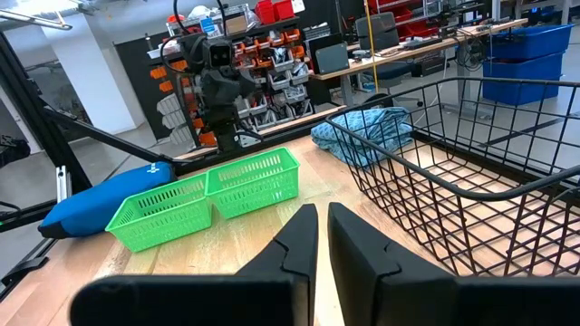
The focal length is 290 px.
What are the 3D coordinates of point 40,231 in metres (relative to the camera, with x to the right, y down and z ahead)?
(-0.428, 0.114, 0.491)

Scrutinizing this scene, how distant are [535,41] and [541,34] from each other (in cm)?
6.1

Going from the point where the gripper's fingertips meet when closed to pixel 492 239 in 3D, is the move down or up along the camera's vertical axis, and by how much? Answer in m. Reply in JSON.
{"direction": "down", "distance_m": 0.059}

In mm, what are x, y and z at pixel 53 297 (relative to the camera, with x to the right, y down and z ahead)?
(-327, 183, 397)

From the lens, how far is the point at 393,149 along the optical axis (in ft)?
1.774

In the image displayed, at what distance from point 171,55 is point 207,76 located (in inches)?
80.98

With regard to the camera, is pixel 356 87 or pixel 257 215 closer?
pixel 257 215

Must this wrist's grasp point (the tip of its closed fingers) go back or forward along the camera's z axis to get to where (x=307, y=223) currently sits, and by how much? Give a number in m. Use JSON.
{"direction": "back", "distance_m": 0.024}

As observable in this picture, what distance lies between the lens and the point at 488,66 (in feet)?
9.200

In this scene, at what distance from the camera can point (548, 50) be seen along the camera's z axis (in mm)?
2479

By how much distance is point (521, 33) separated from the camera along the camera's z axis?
2.503 m

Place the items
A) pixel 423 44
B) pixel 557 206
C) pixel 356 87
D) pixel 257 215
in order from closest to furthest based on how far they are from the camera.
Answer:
1. pixel 557 206
2. pixel 257 215
3. pixel 423 44
4. pixel 356 87

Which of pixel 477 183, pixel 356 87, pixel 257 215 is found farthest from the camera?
pixel 356 87

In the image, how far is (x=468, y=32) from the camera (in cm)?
239.8

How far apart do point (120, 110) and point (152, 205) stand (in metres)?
4.905

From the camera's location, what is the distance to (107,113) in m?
4.619

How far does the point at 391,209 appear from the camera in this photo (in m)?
0.388

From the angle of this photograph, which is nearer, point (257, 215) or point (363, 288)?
point (363, 288)

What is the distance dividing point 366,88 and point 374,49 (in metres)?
0.868

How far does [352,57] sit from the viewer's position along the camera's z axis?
2653 mm

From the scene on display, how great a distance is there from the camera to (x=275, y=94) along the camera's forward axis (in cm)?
233.1

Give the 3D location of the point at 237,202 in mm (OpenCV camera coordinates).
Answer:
(-83, 59, 453)

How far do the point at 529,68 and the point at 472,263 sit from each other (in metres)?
3.124

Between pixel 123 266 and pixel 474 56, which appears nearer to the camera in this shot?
pixel 123 266

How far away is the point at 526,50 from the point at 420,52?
1019 millimetres

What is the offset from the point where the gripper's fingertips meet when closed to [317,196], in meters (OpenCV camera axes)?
(0.031, 0.032, 0.358)

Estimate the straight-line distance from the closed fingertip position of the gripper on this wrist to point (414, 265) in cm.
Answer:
5.1
